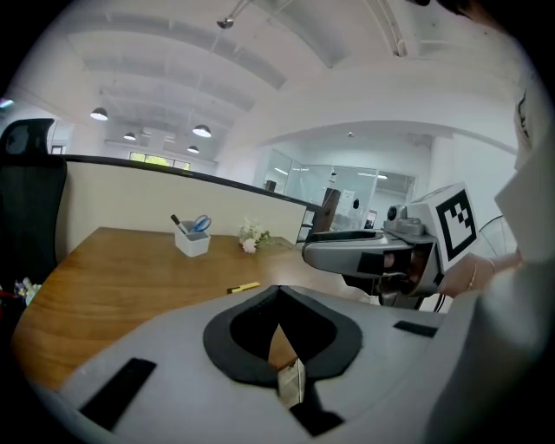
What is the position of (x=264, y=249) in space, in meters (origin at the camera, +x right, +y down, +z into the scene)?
(-0.067, 0.135, 0.633)

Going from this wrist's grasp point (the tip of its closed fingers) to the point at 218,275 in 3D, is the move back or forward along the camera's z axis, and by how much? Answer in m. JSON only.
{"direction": "forward", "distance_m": 0.244}

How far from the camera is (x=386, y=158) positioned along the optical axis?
239.5 cm

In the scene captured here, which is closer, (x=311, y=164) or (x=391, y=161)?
(x=391, y=161)

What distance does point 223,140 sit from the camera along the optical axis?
476.3 cm

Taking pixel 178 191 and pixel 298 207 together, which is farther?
pixel 298 207

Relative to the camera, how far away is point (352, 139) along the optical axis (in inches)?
110.06

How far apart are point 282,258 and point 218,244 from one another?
0.29 meters

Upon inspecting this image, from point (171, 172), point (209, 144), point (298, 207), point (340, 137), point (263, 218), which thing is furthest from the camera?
point (209, 144)

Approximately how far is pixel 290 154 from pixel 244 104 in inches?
83.47

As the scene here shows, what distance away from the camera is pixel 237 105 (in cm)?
310.5

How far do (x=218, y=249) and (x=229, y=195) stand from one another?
11.37 inches

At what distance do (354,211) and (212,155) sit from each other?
5929 mm

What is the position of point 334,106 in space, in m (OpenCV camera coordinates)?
(0.798, -1.663, 1.431)

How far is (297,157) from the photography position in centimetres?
396.3

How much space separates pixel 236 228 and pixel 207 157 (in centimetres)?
605.1

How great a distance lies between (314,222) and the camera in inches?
56.60

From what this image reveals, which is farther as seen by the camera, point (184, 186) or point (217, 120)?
point (217, 120)

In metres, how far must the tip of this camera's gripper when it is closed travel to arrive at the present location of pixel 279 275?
0.36

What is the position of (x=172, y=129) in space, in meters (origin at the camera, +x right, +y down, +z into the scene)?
(-4.249, -3.693, 3.708)

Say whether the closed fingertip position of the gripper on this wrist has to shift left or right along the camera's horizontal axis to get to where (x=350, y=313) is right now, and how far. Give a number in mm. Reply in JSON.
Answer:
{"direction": "right", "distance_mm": 30}

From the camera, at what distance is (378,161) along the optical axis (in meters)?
2.53

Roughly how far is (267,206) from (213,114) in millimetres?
4957

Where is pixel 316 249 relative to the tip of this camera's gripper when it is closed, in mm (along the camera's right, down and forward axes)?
(30, -26, 14)

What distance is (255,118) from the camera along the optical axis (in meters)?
3.04

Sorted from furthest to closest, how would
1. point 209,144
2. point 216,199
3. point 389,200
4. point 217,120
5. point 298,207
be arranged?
point 209,144 → point 217,120 → point 389,200 → point 298,207 → point 216,199

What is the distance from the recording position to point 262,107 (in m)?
2.83
